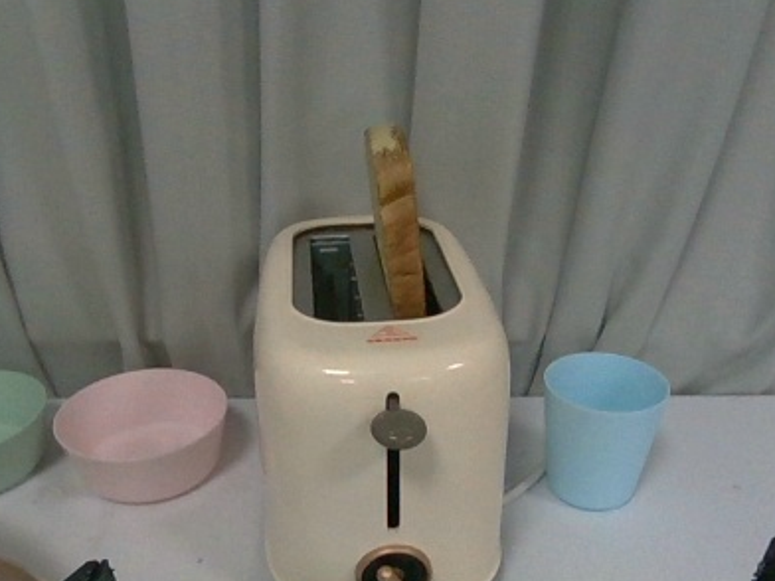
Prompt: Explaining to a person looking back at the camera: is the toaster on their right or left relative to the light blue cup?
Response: right

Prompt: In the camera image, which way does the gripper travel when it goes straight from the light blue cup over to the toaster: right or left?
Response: left

